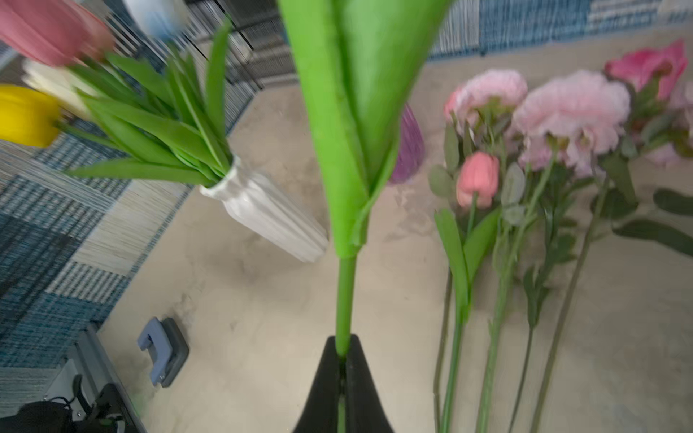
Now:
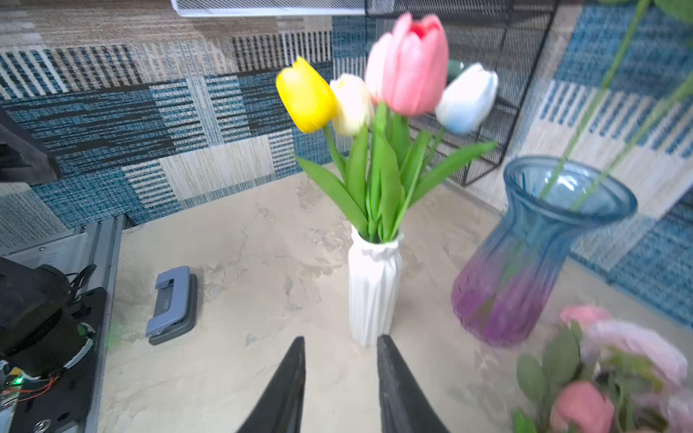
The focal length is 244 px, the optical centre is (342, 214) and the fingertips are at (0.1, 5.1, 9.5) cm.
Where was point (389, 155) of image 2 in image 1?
[116, 106]
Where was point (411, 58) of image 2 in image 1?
out of view
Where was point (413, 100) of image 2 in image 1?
[44, 43]
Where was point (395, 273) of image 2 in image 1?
[263, 191]
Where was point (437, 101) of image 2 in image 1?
[85, 23]
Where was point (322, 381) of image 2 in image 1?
[297, 307]
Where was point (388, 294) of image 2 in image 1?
[279, 211]
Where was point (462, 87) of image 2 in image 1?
out of view
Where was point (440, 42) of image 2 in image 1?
out of view
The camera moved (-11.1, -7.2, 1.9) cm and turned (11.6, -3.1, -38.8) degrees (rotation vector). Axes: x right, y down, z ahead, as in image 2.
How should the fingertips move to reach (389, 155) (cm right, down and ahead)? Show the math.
Match in image 1: (116, 106)
Lens distortion: small
Without the rotation = (116, 106) rotated by (-11.6, 3.1, 38.8) degrees = (245, 66)
Shift in x = 245 - 389 = -144 px
Pixels from centre = 245 - 342 = -97 px
Depth = (focal length × move right - pixels from centre × move ahead) / shift = (244 × (-11.1) - (-97) × 1.9) / (-144) = (-2708.4 - (-184.3)) / (-144) = -2524.1 / (-144) = 17.5 cm
Right of the camera ≈ 3.4 cm
Down from the camera ≈ -4.0 cm
From the fingertips = (right, down, depth) - fingertips = (3.4, -4.0, 17.5) - (0.1, 5.1, 9.5) = (3.3, -9.1, 8.0) cm
Would closing now pinch that exact spot? no
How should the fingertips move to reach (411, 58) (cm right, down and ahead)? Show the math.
Match in image 1: out of view, so can't triangulate
Estimated depth ≈ 12.8 cm
Right of the camera ≈ 3.6 cm
Down from the camera ≈ -7.7 cm
From the fingertips = (right, down, depth) - fingertips = (3.6, -7.7, 12.8) - (0.1, 5.1, 9.5) = (3.5, -12.8, 3.3) cm
Would closing now pinch that exact spot? no
